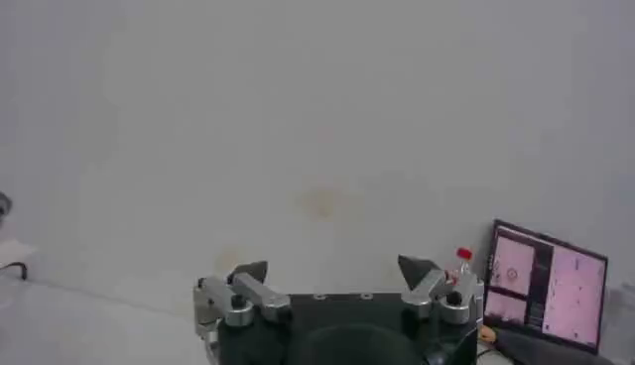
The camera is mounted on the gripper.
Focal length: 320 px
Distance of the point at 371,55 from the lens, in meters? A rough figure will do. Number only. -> 0.68
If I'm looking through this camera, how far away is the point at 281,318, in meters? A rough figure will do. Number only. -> 0.12
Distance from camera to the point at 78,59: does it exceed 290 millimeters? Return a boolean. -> true
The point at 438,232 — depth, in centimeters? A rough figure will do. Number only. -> 74
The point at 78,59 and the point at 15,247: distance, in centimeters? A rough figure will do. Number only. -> 42
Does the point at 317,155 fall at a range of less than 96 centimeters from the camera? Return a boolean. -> true
